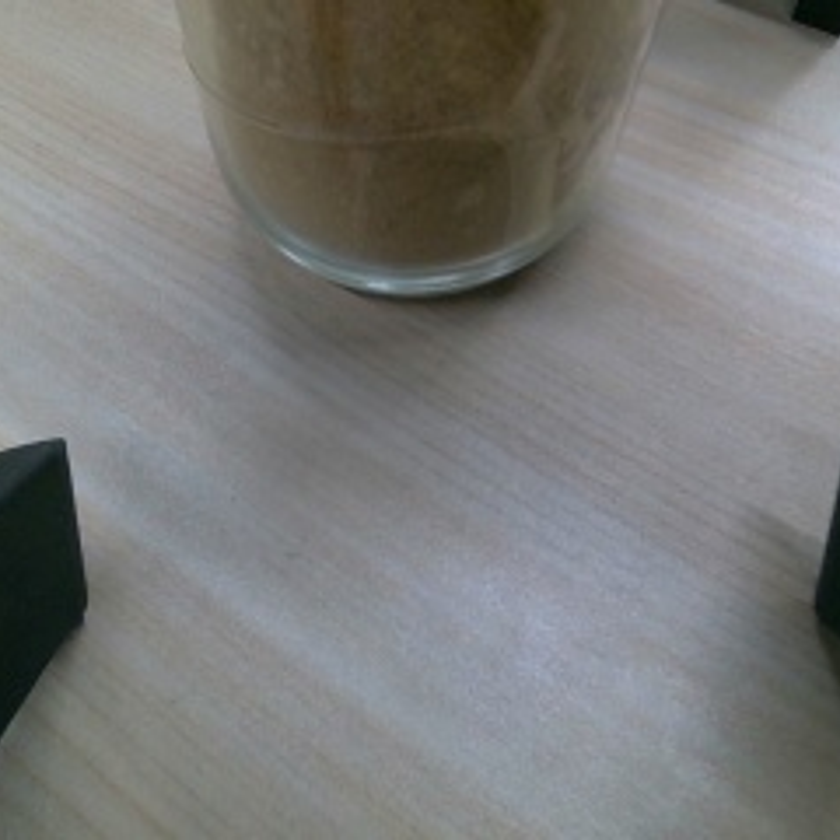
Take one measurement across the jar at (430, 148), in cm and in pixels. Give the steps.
Actual size ≈ 6.4 cm
Opposite edges: (215, 148), (600, 148)
Apparent size = 600 − 215 = 385 px
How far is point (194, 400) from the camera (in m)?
0.142
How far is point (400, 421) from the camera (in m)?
0.141
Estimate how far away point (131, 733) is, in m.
0.116
